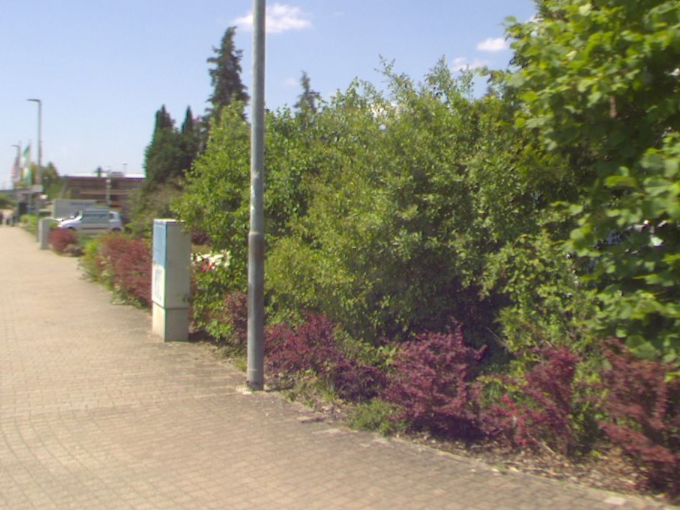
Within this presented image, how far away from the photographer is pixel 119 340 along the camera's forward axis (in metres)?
9.39

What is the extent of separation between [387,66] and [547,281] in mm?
2154

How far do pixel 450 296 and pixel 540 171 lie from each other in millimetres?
1229

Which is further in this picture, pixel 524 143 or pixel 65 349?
pixel 65 349

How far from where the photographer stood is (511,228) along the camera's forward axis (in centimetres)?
590

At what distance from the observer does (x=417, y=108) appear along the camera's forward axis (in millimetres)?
6660

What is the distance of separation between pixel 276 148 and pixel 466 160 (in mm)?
3252

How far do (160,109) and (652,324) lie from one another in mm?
29026

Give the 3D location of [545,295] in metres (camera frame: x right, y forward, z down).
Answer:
(1.41, 5.50, 0.26)

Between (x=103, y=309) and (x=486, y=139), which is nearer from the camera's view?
(x=486, y=139)

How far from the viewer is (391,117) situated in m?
5.59

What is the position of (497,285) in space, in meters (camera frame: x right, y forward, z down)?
(1.08, 5.46, 0.20)

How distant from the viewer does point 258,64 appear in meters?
6.51

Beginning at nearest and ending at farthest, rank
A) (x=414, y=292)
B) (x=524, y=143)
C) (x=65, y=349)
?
(x=524, y=143) < (x=414, y=292) < (x=65, y=349)

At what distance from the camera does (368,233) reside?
5888mm

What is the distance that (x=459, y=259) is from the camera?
19.6ft

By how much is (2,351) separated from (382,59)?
5.09m

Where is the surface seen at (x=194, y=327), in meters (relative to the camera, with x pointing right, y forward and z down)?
(-1.92, 10.63, 0.91)

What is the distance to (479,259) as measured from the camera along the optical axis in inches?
231

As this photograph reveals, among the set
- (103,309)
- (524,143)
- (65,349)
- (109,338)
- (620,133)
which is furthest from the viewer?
(103,309)

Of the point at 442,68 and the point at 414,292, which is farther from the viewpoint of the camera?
the point at 442,68

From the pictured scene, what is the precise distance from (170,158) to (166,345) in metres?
22.4

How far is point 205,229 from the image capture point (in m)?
8.61
